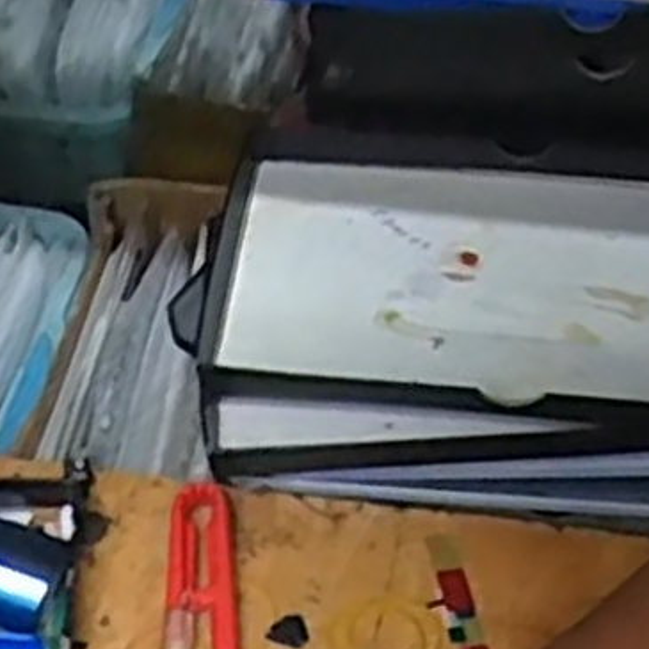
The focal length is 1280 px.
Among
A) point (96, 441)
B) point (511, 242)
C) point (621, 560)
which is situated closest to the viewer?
point (621, 560)

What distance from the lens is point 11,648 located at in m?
0.340

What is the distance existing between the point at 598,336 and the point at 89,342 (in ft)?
0.774

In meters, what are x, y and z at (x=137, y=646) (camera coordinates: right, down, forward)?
(-0.055, 0.095, 0.376)

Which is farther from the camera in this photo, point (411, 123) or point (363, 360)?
point (411, 123)

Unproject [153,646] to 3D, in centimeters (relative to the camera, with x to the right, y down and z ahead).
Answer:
(-5.0, 9.5, 37.5)

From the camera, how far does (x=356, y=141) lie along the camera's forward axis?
46.3 centimetres

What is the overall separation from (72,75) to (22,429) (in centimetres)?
22.7

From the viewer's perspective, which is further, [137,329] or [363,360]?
[137,329]

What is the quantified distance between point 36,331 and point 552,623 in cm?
29.0

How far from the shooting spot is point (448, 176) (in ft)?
1.495

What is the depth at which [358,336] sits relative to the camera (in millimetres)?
419

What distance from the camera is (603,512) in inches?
16.59

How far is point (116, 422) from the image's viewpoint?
539 mm

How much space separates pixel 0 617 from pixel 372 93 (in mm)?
219

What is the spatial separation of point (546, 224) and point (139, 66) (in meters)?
0.310

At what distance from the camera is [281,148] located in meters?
0.467

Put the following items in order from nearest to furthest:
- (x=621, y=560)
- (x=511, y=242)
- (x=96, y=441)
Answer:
(x=621, y=560), (x=511, y=242), (x=96, y=441)

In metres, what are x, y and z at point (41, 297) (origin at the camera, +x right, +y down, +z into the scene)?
(-0.125, -0.011, 0.585)

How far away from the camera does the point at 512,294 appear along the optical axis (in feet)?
1.401

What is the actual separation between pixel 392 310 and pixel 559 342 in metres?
0.056

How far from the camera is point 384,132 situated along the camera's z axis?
1.512 ft

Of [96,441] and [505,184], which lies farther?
[96,441]
